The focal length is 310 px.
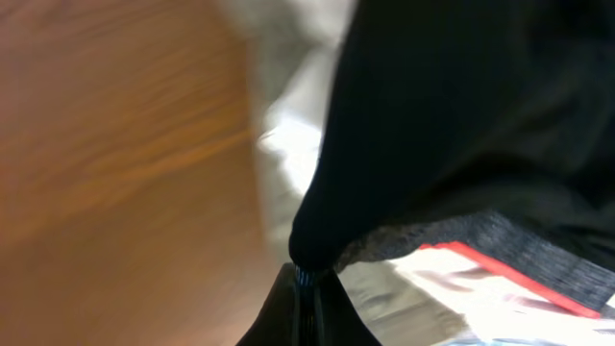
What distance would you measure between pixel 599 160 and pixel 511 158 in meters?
0.08

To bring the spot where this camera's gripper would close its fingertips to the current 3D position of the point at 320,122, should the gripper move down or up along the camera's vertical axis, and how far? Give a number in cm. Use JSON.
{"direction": "up", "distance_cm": 8.2}

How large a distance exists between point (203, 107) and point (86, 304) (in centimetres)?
24.3

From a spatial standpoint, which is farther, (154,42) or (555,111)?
(154,42)

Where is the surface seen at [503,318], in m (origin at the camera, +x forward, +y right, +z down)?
(0.278, 0.179, 0.133)

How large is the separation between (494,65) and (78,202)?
0.45 metres

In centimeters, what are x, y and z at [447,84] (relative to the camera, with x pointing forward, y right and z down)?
(28.7, 13.2, -8.1)

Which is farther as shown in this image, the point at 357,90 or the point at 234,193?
the point at 234,193

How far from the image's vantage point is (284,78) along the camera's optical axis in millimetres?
324

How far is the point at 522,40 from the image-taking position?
0.952 feet

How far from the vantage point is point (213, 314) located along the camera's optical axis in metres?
0.31

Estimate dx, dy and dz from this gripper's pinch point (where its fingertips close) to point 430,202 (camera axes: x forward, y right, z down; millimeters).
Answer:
(179, 111, -8)

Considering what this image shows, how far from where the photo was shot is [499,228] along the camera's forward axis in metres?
0.27

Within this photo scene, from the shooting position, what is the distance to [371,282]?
11.50 inches

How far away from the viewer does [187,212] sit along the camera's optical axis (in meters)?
0.33

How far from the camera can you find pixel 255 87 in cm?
34.2

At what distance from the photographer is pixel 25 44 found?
37.8 centimetres

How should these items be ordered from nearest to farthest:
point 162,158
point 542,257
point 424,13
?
point 542,257
point 424,13
point 162,158

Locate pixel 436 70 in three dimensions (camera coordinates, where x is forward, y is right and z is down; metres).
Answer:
(0.289, 0.123, -0.094)

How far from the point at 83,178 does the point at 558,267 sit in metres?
0.48

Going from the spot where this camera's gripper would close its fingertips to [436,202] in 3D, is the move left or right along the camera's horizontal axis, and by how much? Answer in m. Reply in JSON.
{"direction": "right", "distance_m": 0.117}

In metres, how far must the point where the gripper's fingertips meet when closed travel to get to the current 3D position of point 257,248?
0.23

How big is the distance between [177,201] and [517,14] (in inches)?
15.27

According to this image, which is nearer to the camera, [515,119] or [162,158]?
[515,119]

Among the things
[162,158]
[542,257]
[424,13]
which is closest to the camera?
[542,257]

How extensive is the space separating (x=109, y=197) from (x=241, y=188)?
15.0 centimetres

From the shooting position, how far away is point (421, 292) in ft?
0.93
